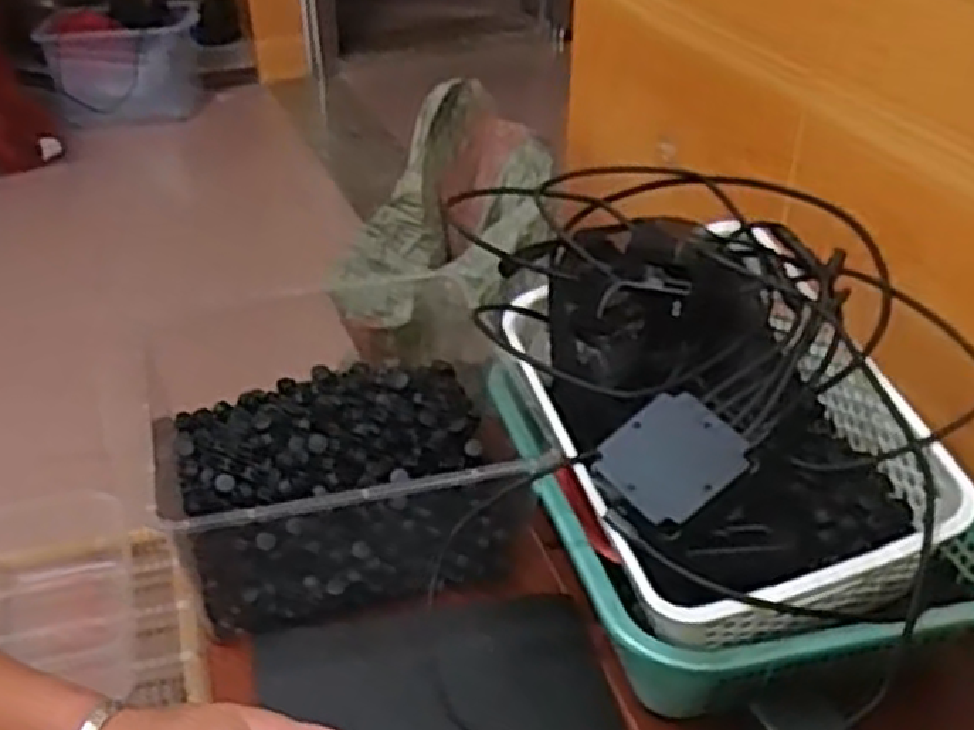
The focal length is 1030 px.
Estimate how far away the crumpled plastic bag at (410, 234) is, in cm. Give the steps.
Opposite edges: (489, 96), (360, 354)
True size ≈ 32.1 cm
Size in the image = √((489 − 360)² + (354 − 96)²) = 288 px
Depth = focal length × true size ÷ size in the image = 1030 × 32.1 ÷ 288 = 114.8 cm
